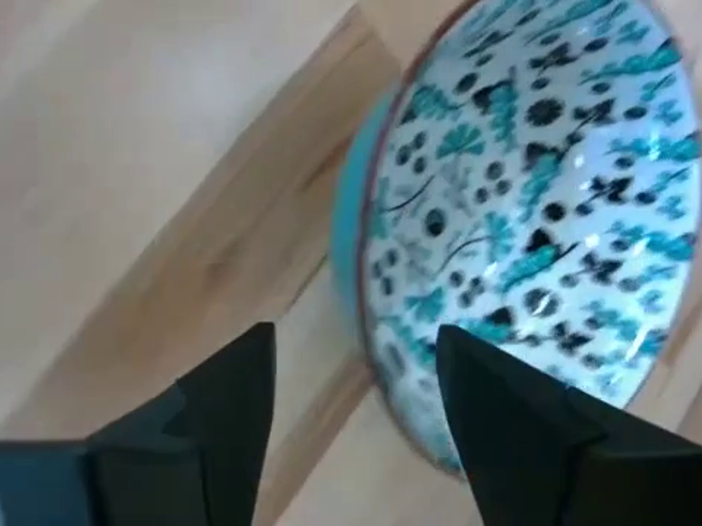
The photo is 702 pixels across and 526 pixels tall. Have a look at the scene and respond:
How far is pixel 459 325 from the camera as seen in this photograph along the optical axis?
0.16 meters

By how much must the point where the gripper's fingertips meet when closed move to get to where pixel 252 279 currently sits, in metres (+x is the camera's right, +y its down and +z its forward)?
(-0.029, -0.016, 0.012)

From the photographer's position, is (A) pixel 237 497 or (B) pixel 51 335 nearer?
(A) pixel 237 497

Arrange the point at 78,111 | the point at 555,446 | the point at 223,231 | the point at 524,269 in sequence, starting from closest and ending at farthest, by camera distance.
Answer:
the point at 555,446 < the point at 78,111 < the point at 223,231 < the point at 524,269

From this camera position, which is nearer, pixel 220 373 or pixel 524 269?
pixel 220 373

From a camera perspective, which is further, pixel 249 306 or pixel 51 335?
pixel 249 306

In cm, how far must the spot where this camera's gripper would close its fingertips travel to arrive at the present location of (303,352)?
3.0

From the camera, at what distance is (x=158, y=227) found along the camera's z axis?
10.7 cm

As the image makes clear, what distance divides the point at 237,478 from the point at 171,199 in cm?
6.4

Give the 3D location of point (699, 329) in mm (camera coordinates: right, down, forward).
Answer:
(181, 35, 255)

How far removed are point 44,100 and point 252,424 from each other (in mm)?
76

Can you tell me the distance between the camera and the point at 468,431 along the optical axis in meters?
0.09

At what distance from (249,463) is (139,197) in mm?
62

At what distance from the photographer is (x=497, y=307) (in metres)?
0.16

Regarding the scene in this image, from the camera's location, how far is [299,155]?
4.78 inches

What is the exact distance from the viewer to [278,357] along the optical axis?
13.0cm

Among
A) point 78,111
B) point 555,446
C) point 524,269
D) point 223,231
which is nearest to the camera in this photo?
point 555,446

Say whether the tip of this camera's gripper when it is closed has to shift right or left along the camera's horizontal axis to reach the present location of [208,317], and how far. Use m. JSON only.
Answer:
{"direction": "left", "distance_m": 0.039}

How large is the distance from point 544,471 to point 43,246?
0.10 metres

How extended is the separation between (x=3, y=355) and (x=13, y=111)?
0.05m

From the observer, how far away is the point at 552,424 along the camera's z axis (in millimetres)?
66

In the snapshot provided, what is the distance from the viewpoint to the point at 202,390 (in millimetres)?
69

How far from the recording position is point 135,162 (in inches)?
4.00

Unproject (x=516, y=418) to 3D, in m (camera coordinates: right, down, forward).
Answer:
(0.025, 0.024, 0.074)

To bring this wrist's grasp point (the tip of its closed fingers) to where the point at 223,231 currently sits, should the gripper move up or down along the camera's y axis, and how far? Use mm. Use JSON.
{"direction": "up", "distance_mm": 28}

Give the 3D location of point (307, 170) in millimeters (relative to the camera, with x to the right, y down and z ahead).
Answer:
(-11, -24, 123)
